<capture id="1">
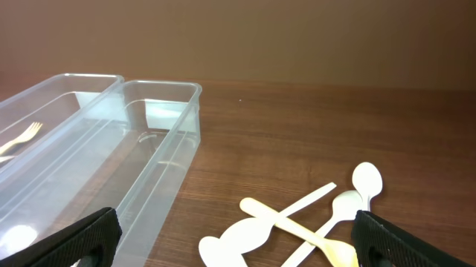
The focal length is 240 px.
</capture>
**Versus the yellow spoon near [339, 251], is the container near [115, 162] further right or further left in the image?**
left

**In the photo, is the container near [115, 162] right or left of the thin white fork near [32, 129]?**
right

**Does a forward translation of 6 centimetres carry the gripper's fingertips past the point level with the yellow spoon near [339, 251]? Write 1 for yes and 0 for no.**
0

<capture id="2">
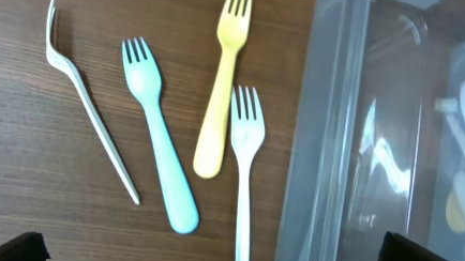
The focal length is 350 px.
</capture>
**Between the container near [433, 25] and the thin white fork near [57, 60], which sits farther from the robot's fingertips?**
the container

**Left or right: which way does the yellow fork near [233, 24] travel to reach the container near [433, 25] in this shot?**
right

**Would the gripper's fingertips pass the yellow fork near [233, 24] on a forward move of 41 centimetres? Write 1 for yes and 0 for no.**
1

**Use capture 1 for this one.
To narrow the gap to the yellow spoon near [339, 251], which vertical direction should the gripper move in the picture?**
down

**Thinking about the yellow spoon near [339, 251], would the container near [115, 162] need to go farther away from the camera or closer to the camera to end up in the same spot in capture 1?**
closer

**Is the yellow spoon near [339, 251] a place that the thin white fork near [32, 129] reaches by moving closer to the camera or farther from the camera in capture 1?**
closer

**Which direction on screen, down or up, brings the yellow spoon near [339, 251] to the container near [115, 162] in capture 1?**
up

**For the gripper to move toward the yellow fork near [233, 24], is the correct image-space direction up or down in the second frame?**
up

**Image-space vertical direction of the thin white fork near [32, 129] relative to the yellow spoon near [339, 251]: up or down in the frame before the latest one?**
up

